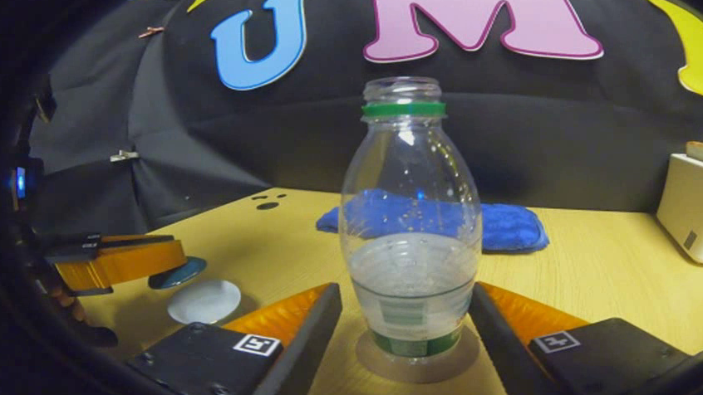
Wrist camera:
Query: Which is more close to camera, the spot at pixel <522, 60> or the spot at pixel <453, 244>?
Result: The spot at pixel <453, 244>
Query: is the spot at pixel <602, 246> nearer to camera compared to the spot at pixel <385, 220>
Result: No
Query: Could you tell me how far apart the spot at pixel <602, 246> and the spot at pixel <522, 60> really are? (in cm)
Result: Approximately 35.3 cm
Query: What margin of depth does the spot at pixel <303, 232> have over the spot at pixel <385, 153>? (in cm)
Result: Approximately 31.0 cm
